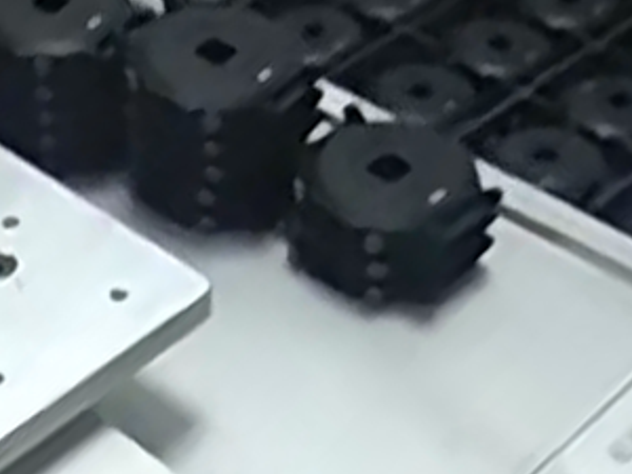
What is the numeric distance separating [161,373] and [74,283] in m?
0.043

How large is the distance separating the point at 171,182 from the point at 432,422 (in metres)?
0.105

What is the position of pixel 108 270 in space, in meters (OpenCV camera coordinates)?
(-0.051, 0.008, 0.372)

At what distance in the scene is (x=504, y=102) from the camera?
722 mm

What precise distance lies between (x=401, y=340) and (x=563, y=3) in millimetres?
420

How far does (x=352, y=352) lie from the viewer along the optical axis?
414 mm

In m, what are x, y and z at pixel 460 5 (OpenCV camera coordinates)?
(0.070, -0.115, 0.788)

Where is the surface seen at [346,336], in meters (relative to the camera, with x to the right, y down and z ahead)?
(0.008, 0.027, 0.419)

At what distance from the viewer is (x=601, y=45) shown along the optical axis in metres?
0.762

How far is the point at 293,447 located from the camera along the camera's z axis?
384 mm

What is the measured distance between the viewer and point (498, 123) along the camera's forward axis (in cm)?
71.1

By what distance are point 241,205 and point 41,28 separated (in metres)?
0.084

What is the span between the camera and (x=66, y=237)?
380 mm

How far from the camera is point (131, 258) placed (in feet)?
1.230

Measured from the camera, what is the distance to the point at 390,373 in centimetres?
41.0

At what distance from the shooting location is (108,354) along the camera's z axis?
0.350 m

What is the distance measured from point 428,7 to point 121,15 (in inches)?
14.05
